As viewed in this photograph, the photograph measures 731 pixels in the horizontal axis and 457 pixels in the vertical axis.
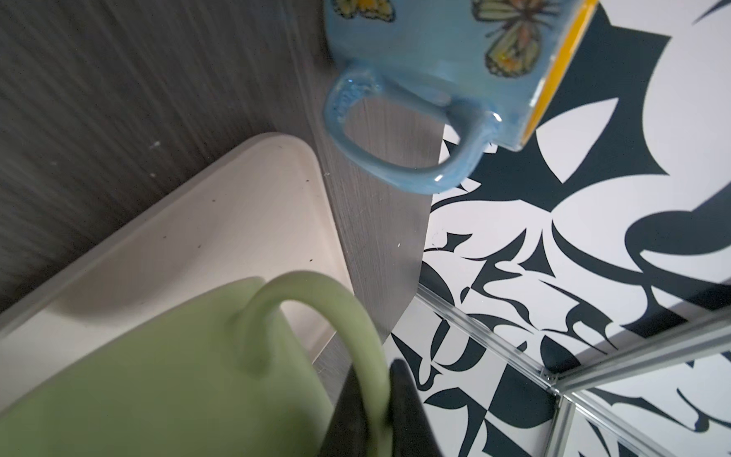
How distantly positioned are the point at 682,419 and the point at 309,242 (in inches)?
30.97

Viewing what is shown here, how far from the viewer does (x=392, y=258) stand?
0.458 meters

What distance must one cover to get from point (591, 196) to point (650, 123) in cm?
10.6

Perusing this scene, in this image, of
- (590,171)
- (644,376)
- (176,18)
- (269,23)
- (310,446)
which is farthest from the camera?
(644,376)

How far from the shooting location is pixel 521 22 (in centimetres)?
9.2

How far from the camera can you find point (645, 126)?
272mm

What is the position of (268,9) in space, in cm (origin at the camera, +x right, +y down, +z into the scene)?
(-4.3, -9.2, 12.3)

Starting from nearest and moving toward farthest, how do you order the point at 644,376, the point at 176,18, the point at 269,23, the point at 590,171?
the point at 176,18
the point at 269,23
the point at 590,171
the point at 644,376

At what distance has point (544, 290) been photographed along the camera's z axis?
536 mm

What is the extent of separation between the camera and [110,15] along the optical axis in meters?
0.088

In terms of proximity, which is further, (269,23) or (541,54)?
(269,23)

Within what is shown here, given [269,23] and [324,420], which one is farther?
[269,23]

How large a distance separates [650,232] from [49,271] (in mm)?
534

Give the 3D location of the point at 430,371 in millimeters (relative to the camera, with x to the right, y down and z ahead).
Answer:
(182, 365, 767)

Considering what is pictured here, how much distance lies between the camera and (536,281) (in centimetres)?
53.4

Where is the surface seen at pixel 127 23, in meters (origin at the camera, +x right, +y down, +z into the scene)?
(-0.078, -0.063, 0.092)

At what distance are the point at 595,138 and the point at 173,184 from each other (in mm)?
405

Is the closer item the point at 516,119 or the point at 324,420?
the point at 324,420

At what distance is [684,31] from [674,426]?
71.9 cm

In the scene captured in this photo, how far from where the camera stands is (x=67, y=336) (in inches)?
4.82

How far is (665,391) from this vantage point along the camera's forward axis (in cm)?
50.0

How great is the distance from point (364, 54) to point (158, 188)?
0.364ft

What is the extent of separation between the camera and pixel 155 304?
147 mm
